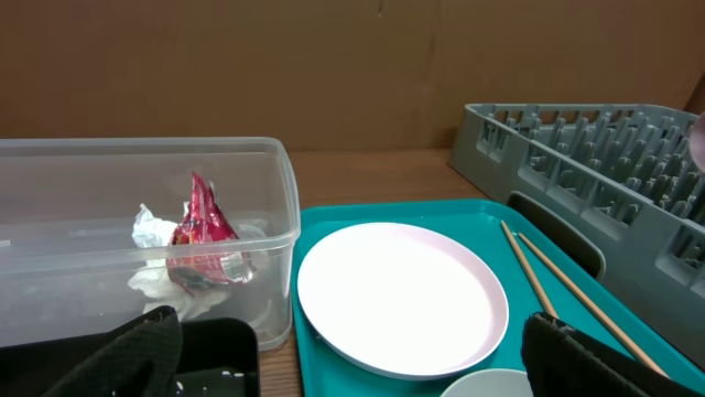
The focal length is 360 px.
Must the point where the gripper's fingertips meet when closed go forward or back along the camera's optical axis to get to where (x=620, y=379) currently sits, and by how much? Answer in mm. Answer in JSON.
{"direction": "back", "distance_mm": 33}

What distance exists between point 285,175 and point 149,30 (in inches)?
13.61

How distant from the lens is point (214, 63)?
1.688 feet

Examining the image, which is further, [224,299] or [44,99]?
[44,99]

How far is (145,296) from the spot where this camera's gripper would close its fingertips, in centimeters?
18.4

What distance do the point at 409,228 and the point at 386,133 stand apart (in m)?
0.292

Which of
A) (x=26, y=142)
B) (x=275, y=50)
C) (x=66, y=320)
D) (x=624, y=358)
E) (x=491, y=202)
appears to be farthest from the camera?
(x=275, y=50)

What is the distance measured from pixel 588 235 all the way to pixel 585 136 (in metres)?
0.334

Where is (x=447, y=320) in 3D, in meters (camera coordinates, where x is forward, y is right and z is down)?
(0.309, 0.081, 0.104)

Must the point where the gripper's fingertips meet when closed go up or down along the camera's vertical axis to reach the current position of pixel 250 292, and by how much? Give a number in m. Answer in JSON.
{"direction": "down", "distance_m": 0.029}

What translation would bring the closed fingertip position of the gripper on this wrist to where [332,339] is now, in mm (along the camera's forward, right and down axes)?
(172, -15, 70)

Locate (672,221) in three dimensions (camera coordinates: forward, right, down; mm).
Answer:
(315, 284, 19)

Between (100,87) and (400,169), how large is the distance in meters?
0.454

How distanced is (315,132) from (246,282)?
408 millimetres

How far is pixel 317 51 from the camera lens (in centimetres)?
54.0

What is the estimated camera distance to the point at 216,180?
0.372 metres

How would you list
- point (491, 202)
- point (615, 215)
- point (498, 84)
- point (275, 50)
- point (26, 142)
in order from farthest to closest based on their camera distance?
point (498, 84) > point (275, 50) > point (491, 202) > point (615, 215) > point (26, 142)

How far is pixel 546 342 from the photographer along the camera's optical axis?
0.084 meters

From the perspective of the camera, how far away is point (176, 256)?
0.679 feet

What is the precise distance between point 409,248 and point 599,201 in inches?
8.57

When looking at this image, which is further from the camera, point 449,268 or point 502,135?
point 502,135

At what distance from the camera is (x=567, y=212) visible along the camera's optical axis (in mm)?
418

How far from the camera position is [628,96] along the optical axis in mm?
748

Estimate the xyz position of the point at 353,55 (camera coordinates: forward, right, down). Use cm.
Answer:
(55.7, -0.1, -22.5)

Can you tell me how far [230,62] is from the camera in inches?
20.43

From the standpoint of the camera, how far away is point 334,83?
1.876 ft

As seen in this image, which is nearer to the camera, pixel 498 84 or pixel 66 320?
pixel 66 320
